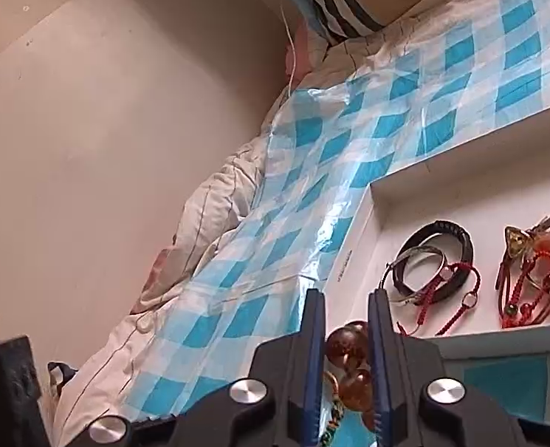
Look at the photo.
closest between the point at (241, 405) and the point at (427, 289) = The point at (241, 405)
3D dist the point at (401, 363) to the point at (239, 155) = 36in
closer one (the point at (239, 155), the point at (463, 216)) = The point at (463, 216)
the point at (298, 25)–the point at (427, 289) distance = 39in
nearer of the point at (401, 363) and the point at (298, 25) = The point at (401, 363)
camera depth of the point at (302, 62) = 43in
